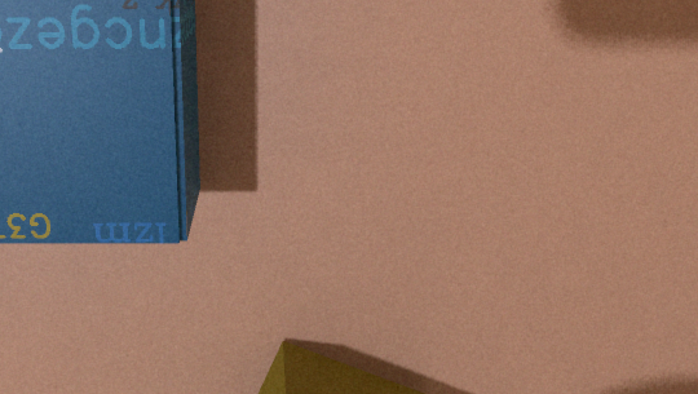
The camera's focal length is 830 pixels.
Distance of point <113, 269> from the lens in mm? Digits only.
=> 138
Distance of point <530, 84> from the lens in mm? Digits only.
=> 136
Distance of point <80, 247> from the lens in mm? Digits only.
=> 137
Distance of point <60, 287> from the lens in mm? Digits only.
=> 138
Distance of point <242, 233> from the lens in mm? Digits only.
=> 139
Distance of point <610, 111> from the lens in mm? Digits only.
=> 139
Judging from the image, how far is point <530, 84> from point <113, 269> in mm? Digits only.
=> 75
